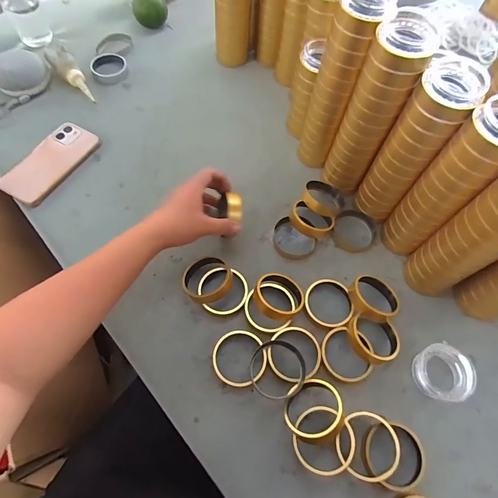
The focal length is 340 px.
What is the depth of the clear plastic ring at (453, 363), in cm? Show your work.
Edges: (411, 372), (476, 373)
Physical size ≈ 8.6 cm
Size in pixels = √((476 − 411)² + (373 − 372)²) = 65 px
Distance = focal length × physical size / size in pixels = 340 × 8.6 / 65 = 45.0 cm
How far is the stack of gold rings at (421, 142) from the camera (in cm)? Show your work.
Edges: (472, 60), (362, 212)
Physical size ≈ 25.6 cm
Size in pixels = √((472 − 362)² + (212 − 60)²) = 188 px
Distance = focal length × physical size / size in pixels = 340 × 25.6 / 188 = 46.3 cm
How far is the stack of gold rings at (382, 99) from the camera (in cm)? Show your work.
Edges: (422, 15), (326, 181)
Physical size ≈ 27.3 cm
Size in pixels = √((422 − 326)² + (181 − 15)²) = 192 px
Distance = focal length × physical size / size in pixels = 340 × 27.3 / 192 = 48.3 cm
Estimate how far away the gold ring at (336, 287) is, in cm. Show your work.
Edges: (329, 278), (329, 329)
Physical size ≈ 7.2 cm
Size in pixels = 329 − 278 = 51 px
Distance = focal length × physical size / size in pixels = 340 × 7.2 / 51 = 48.0 cm
